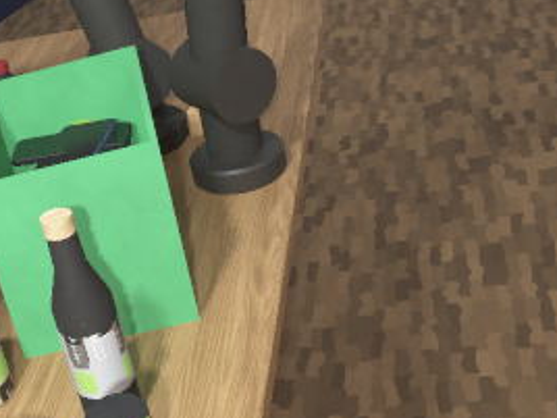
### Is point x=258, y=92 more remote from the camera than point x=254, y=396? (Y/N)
Y

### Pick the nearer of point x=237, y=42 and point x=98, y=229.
Point x=98, y=229

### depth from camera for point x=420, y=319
2.56 metres

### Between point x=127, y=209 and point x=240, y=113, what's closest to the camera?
Point x=127, y=209

